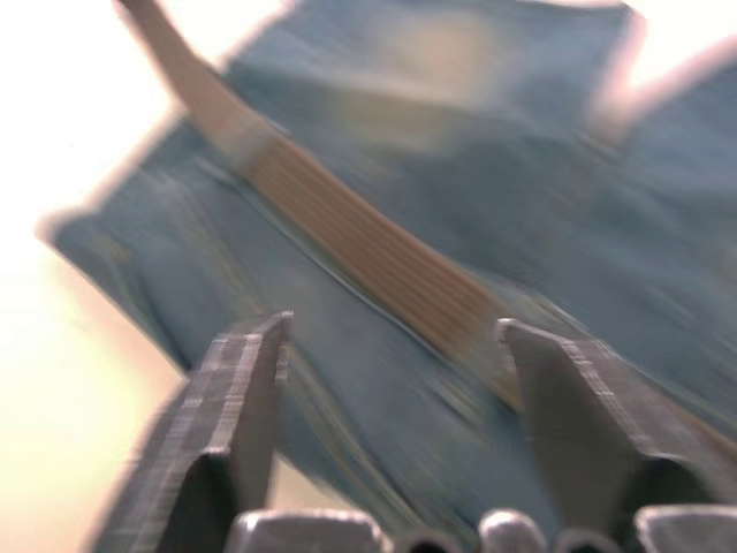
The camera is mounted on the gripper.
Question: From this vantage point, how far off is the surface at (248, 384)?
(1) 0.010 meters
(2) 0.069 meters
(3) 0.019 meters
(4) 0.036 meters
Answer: 2

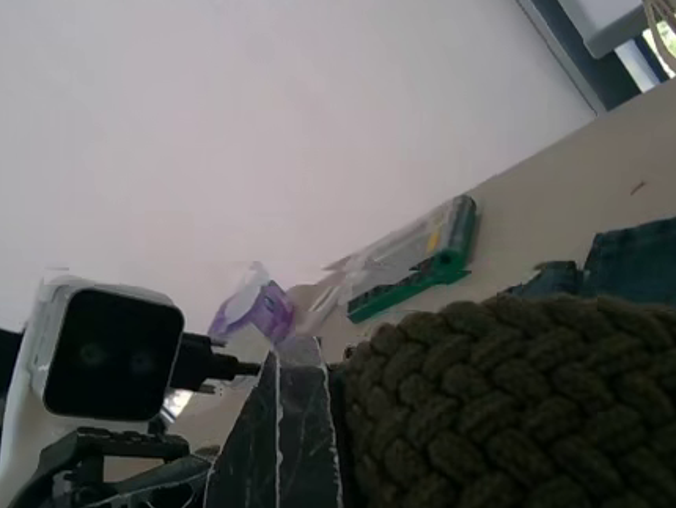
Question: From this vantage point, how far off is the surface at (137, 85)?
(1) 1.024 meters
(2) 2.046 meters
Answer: 1

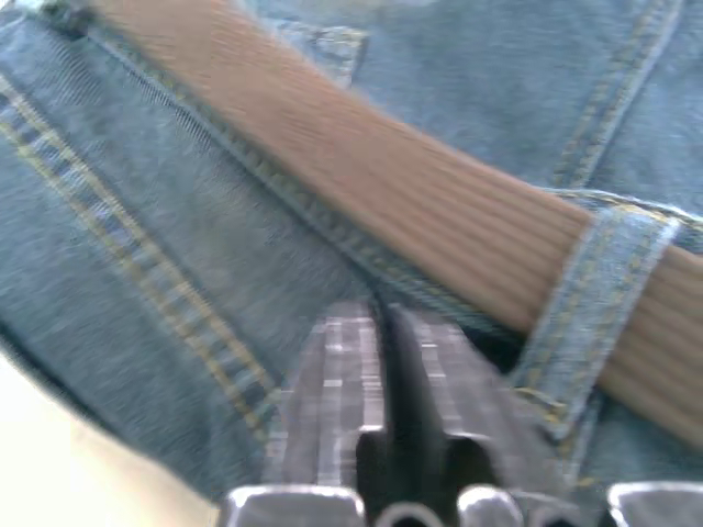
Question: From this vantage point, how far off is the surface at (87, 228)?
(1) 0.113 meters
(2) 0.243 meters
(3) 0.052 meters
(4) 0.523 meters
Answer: 1

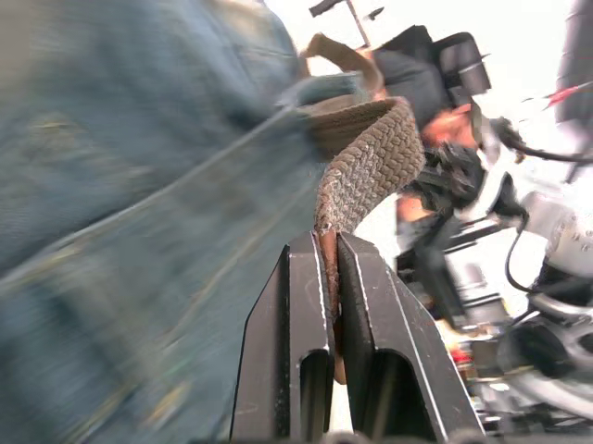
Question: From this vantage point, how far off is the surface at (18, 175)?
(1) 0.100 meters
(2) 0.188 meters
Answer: 1

